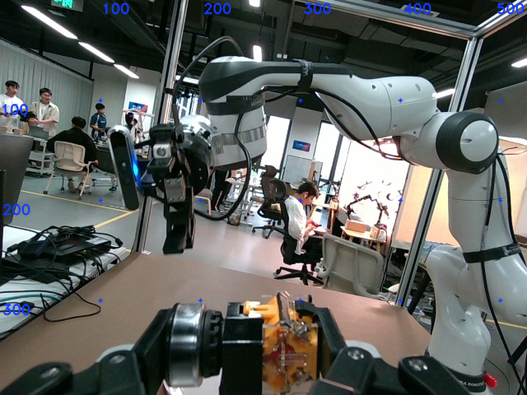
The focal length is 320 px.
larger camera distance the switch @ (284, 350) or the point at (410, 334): point at (410, 334)
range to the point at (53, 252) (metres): 1.064
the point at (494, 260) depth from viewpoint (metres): 0.612
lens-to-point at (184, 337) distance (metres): 0.134
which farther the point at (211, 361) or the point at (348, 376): point at (211, 361)
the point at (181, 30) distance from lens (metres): 1.226
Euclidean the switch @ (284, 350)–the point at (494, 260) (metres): 0.647
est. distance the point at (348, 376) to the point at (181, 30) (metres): 1.381
